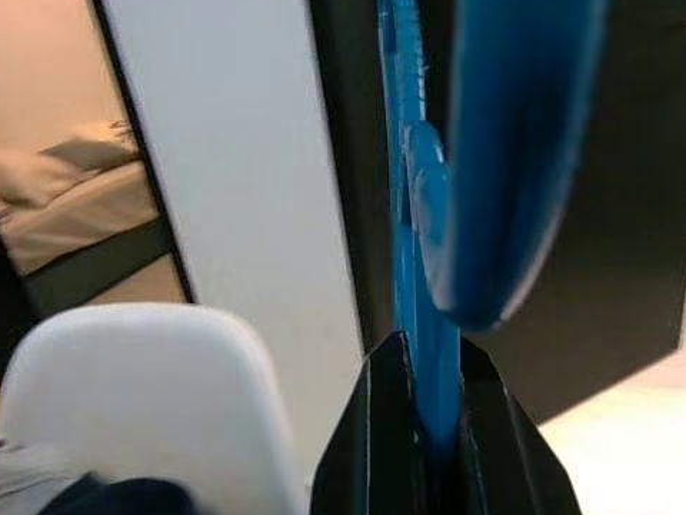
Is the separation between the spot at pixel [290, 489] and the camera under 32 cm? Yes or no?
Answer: No.
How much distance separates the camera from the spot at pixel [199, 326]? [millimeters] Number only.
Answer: 467
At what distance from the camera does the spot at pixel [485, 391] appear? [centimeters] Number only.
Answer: 7.7
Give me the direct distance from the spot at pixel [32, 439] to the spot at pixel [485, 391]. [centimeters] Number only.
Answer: 52.1
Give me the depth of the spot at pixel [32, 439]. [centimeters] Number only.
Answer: 49.6
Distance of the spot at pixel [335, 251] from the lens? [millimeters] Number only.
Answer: 866
